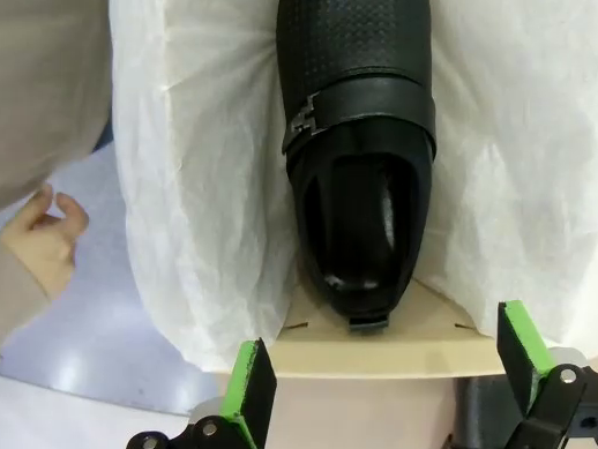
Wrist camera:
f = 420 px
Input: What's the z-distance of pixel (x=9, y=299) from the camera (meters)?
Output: 0.292
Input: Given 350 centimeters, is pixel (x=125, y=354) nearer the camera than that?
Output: yes
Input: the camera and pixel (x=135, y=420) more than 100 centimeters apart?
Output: yes
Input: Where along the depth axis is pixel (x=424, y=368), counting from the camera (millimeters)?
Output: 218
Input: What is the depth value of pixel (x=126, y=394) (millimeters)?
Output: 1761
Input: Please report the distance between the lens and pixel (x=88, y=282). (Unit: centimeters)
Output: 149.8
